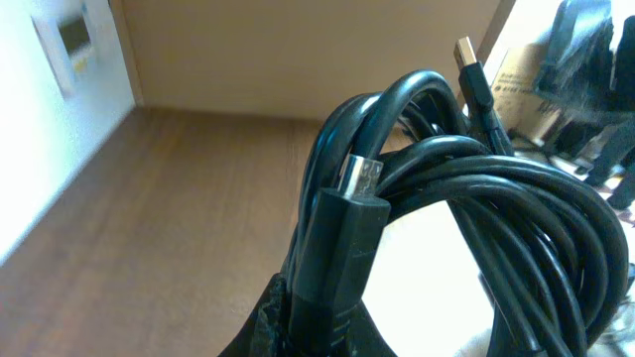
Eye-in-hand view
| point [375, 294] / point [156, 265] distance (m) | 0.33 |
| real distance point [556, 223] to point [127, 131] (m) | 0.82 |
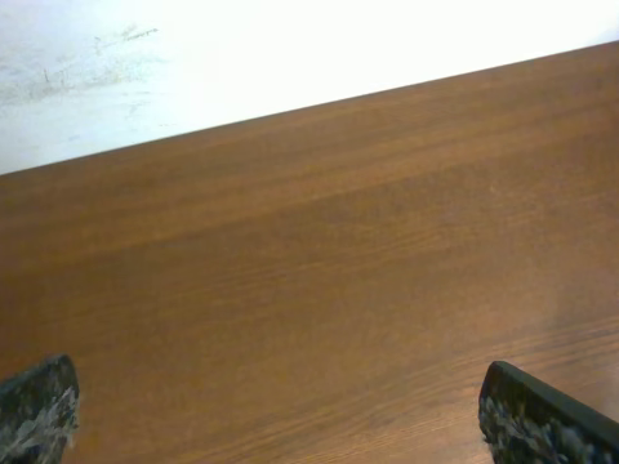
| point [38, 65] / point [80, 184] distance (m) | 0.17 |
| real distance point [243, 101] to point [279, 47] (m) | 0.09 |
